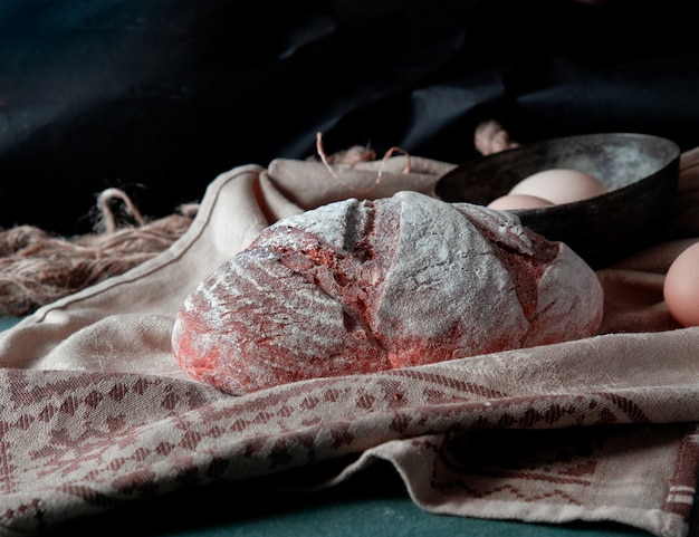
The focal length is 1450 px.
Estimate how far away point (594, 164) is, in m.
0.972
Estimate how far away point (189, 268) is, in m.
0.960
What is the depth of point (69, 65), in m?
1.112
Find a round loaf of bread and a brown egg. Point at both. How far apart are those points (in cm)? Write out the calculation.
Round loaf of bread: pixel (383, 293), depth ≈ 72.3 cm
Brown egg: pixel (559, 185), depth ≈ 88.5 cm
Difference in the image plane ≈ 12.8 cm
Depth difference = 88.5 - 72.3 = 16.2 cm
Total distance = √(difference in the image plane² + depth difference²) = √(12.8² + 16.2²) = 20.6 cm
